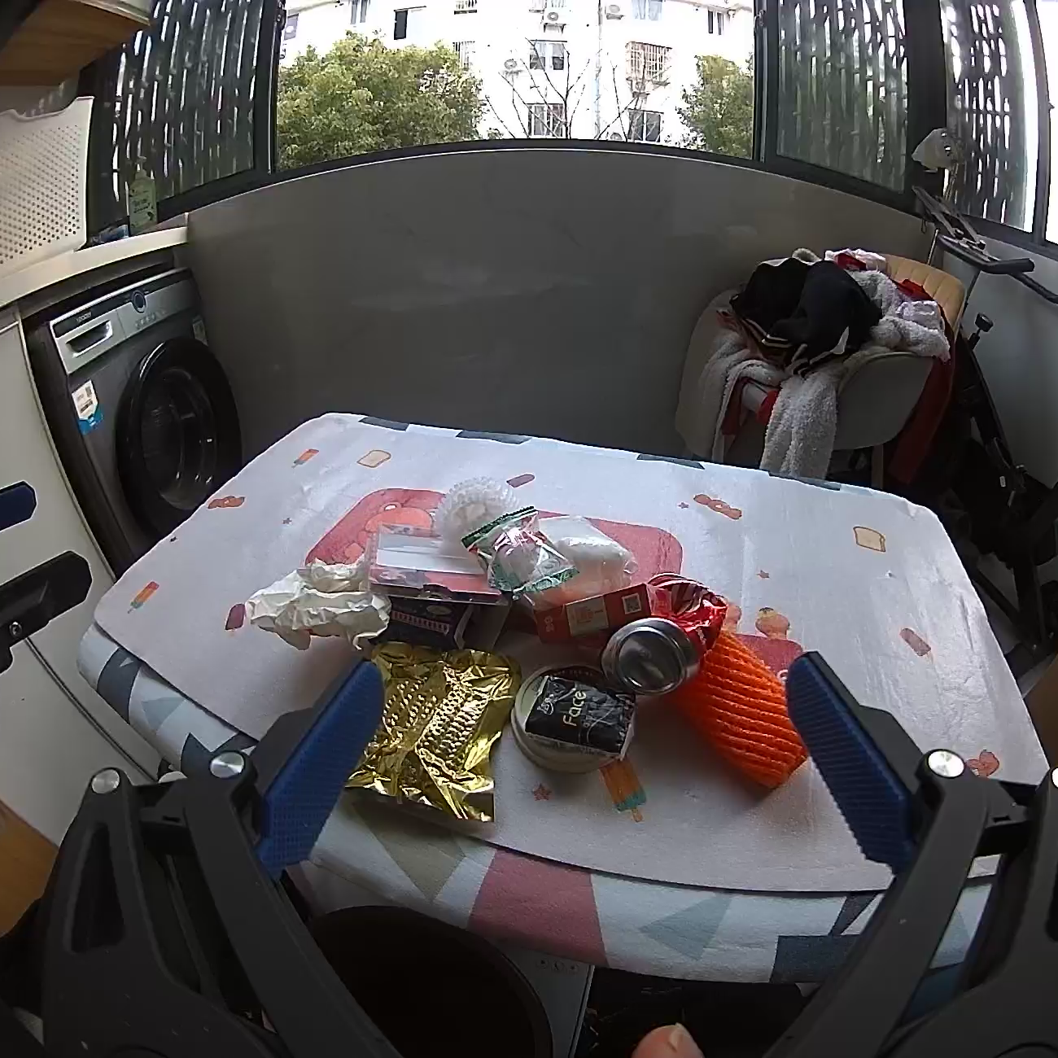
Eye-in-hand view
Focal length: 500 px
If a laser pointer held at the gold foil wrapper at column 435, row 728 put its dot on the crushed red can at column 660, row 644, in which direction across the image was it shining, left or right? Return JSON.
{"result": "right"}
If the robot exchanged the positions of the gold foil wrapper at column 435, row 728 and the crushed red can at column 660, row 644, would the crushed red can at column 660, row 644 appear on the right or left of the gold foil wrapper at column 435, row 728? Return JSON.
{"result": "left"}
